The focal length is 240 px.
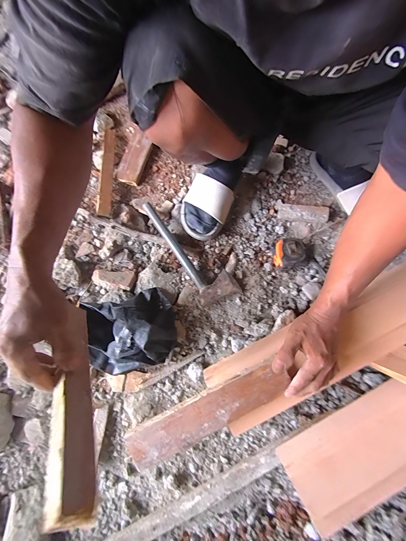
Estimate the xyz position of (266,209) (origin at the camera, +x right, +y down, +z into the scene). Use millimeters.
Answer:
(159, -155, 610)

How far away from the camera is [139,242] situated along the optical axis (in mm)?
566

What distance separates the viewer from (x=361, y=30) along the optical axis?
184mm

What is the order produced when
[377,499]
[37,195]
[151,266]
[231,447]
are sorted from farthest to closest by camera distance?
[151,266] → [231,447] → [377,499] → [37,195]

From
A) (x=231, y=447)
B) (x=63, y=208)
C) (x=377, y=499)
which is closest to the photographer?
(x=63, y=208)

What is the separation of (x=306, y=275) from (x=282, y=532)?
45.5 cm

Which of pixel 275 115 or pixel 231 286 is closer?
pixel 275 115

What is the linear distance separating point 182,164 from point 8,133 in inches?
19.89

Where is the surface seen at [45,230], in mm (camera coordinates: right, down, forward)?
(-179, -45, 275)

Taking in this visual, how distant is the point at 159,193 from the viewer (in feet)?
2.031

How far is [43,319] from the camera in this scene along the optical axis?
0.256 metres

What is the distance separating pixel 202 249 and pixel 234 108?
12.96 inches

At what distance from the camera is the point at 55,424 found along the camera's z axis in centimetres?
23.0

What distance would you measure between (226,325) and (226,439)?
0.207 metres

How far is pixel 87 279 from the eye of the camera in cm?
52.9

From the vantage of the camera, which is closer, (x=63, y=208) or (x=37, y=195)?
(x=37, y=195)

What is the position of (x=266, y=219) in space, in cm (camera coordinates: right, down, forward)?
(15.8, -12.8, 60.2)

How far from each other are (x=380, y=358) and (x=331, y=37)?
44.8 centimetres

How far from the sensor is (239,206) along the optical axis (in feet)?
2.020

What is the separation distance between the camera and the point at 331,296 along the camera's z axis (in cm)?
34.4

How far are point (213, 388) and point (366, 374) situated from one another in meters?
0.299

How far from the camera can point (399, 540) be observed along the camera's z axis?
0.374m
